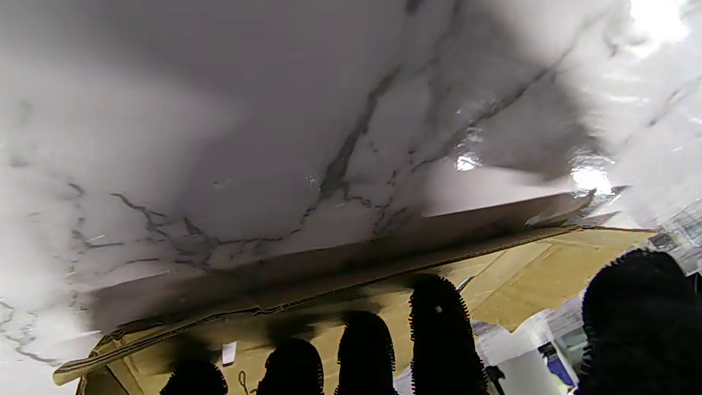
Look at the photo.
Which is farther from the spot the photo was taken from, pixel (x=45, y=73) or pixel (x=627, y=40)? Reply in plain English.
Out of pixel (x=45, y=73) and pixel (x=627, y=40), the one further from the camera is pixel (x=627, y=40).

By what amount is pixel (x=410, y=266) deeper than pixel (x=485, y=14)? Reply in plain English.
Subtracting the depth of pixel (x=485, y=14) from that of pixel (x=410, y=266) gives 60 mm.

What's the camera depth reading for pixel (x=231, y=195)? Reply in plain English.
Pixel (x=231, y=195) sits 81 mm from the camera.

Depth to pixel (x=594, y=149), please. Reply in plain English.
As far as I can tell, pixel (x=594, y=149) is 123 mm from the camera.

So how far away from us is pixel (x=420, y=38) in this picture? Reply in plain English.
The z-distance from the camera to pixel (x=420, y=38) is 66 mm.

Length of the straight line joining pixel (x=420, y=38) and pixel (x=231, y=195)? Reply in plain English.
Measured point to point, pixel (x=420, y=38) and pixel (x=231, y=195) are 43 mm apart.

